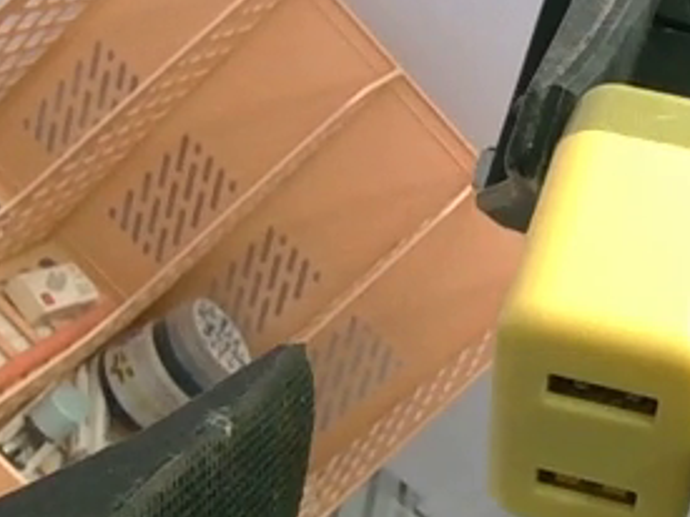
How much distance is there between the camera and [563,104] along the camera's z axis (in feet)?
0.516

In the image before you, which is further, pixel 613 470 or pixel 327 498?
pixel 327 498

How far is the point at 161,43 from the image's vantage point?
2.352ft

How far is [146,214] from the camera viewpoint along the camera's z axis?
2.492 ft

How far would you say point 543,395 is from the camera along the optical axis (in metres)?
0.122

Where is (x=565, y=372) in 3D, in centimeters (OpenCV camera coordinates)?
(2.4, 1.3, 11.8)

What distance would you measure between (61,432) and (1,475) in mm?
131

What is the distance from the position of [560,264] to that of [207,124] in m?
0.627

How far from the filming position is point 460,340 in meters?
0.723

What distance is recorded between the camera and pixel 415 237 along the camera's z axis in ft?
2.286

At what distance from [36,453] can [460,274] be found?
0.881 feet

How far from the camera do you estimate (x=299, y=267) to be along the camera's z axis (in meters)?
0.742

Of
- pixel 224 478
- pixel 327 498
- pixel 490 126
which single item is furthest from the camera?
pixel 490 126

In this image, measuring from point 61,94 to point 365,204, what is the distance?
20.5cm

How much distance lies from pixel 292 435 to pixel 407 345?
59.9 cm

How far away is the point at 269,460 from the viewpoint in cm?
13.1

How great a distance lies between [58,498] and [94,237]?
0.689m

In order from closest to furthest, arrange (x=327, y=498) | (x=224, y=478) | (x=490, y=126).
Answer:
(x=224, y=478) → (x=327, y=498) → (x=490, y=126)

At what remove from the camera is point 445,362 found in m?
0.729

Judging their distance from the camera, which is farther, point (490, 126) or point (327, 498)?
point (490, 126)

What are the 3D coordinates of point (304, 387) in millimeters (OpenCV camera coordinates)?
(-5, 17, 148)

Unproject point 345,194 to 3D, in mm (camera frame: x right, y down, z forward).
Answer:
(3, -42, 718)
